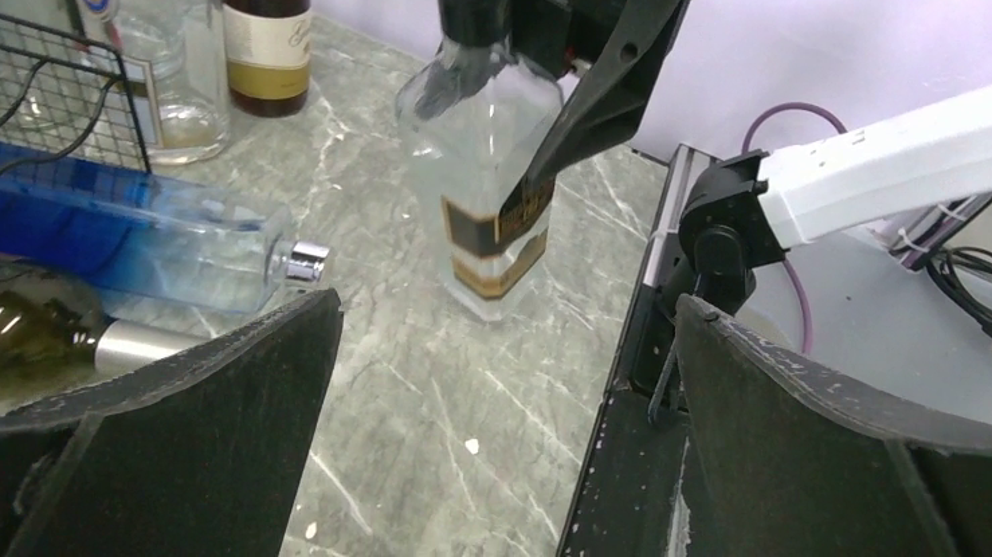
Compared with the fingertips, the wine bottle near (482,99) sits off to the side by 16 millimetres to the left.
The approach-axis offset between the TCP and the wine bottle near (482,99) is 129 millimetres.
